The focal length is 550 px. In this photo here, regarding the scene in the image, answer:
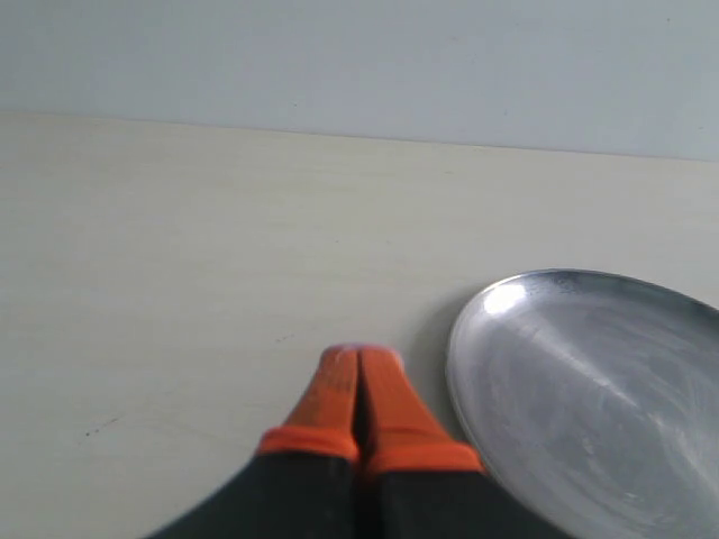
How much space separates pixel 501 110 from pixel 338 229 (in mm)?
311

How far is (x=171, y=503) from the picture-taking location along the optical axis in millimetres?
281

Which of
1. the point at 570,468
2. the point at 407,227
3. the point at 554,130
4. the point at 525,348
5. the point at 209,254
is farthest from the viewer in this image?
the point at 554,130

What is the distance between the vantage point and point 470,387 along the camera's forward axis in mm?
351

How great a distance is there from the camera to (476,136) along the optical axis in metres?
0.711

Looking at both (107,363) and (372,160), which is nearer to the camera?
(107,363)

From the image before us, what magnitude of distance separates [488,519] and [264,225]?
0.452 metres

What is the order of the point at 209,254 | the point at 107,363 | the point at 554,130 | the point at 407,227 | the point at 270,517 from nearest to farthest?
the point at 270,517, the point at 107,363, the point at 209,254, the point at 407,227, the point at 554,130

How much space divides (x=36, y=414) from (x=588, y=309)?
0.381m

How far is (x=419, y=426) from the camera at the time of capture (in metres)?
0.086

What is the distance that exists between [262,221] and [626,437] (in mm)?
330

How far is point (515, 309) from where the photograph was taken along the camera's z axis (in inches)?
16.68

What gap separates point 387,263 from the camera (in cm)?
47.2

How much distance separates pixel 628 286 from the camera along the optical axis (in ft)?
1.462

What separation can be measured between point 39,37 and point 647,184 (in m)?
0.706

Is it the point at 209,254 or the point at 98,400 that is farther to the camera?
the point at 209,254

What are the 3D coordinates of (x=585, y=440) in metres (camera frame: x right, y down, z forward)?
(0.135, 0.116, 0.330)

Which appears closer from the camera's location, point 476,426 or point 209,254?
point 476,426

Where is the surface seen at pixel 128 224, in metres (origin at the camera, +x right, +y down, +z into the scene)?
(-0.198, -0.018, 0.482)

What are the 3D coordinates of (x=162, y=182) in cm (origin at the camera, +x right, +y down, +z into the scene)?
(-19.2, -6.1, 54.7)

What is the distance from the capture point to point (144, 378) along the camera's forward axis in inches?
13.57

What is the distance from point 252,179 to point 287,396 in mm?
288

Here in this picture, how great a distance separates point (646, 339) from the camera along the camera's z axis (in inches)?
15.95
